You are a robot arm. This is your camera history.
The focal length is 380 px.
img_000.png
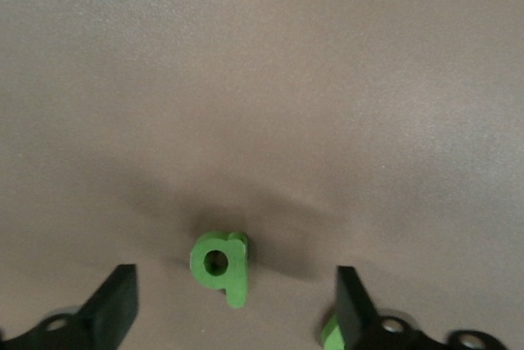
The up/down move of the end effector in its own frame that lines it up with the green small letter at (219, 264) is 11 mm up.
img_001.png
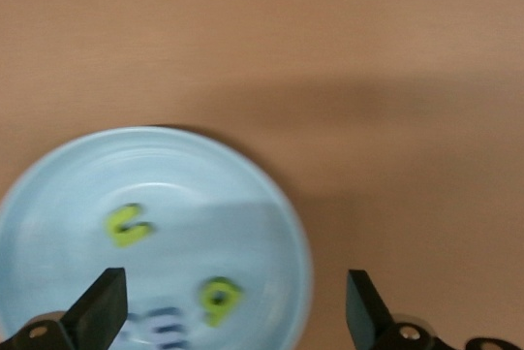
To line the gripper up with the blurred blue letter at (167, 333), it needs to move 55 mm to the left.
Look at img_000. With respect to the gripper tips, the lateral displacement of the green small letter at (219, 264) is 8 mm to the left.
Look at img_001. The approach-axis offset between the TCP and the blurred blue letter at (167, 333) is 91 mm.
